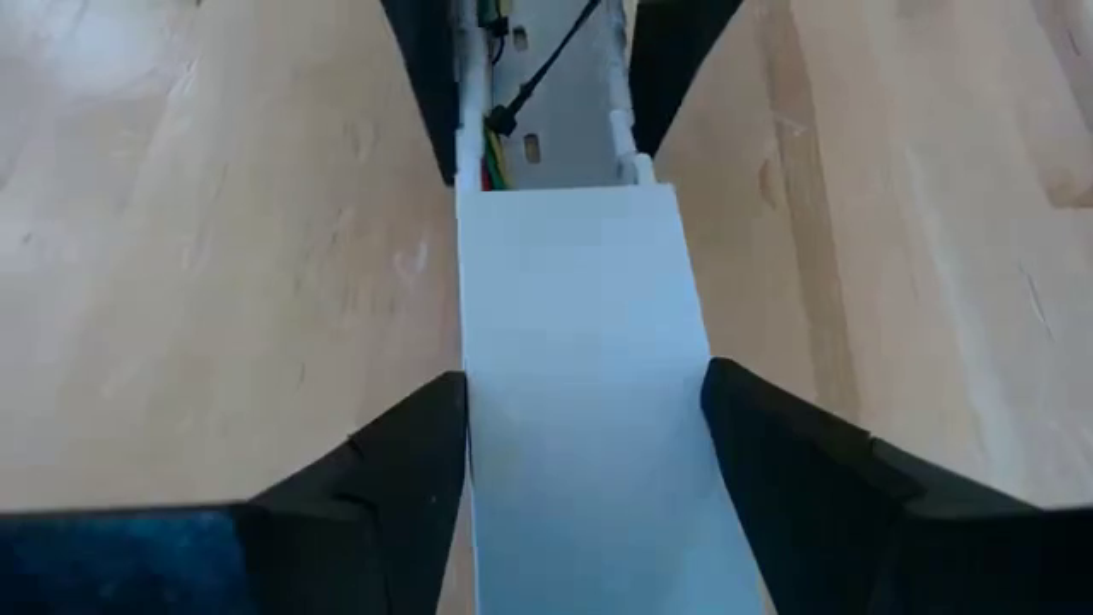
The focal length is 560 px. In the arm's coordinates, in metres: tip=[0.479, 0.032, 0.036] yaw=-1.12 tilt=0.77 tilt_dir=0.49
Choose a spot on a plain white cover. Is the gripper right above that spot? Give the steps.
Plain white cover: at (581, 359)
Going straight down, the gripper lands at: (597, 403)
Error right in the image ≈ -0.004 m
Error up in the image ≈ 0.006 m
Image right, in the arm's axes = (cos(yaw), sin(yaw)) = (cos(-1.12), sin(-1.12)) = (0.436, -0.900)
Image up, in the arm's axes = (-sin(yaw), cos(yaw)) = (0.900, 0.436)
Move = error right × image right + error up × image up = -0.004 × (0.436, -0.900) + 0.006 × (0.900, 0.436) = (0.004, 0.006) m
Target = tip + move = (0.479, 0.032) + (0.004, 0.006) = (0.483, 0.038) m
Length of the move = √(0.004² + 0.006²) = 0.007 m
Lined up (within 0.02 m)? 0.007 < 0.02, so yes
